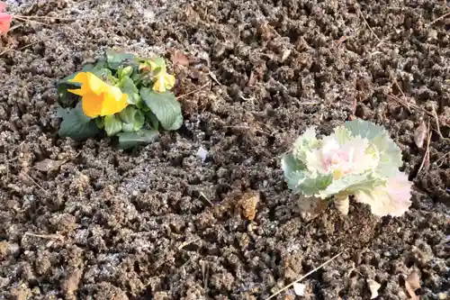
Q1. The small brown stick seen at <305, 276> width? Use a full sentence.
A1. To grasp the small brown stick seen at <305, 276>, the gripper must open about 0.003 m.

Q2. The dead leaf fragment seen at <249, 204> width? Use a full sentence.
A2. To grasp the dead leaf fragment seen at <249, 204>, the gripper must open about 0.020 m.

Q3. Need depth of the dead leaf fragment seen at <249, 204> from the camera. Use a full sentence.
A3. The dead leaf fragment seen at <249, 204> lies at roughly 1.056 m from the camera.

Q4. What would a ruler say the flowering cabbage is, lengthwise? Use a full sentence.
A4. In the real world, the longest dimension of the flowering cabbage is about 0.146 m.

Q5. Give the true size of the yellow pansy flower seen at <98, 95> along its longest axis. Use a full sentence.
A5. The object referred to as the yellow pansy flower seen at <98, 95> is roughly 0.073 m long.

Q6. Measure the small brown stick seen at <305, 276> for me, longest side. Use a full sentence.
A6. Taking its longest dimension, the small brown stick seen at <305, 276> measures about 0.101 m.

